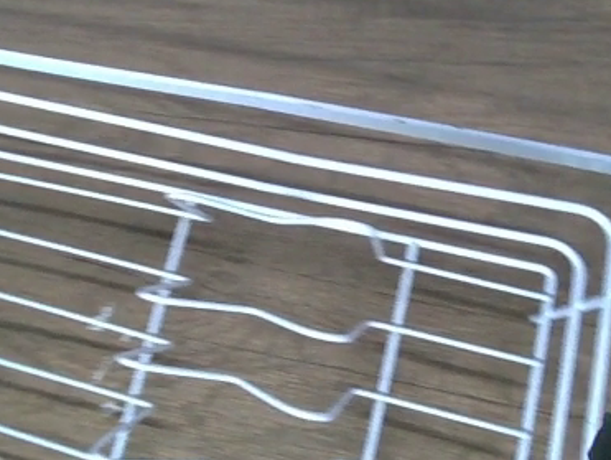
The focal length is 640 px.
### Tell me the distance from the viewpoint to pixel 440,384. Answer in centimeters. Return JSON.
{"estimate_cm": 30.4}

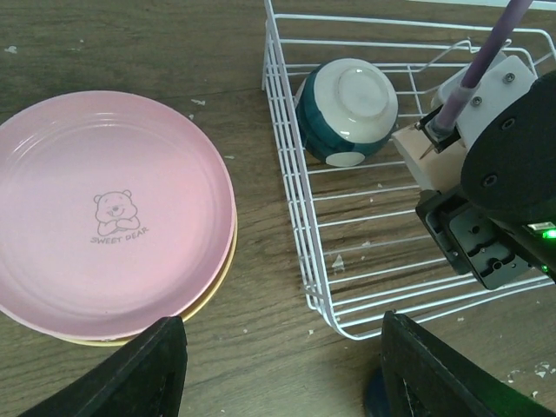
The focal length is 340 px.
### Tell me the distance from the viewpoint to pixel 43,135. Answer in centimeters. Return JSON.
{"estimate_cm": 27.4}

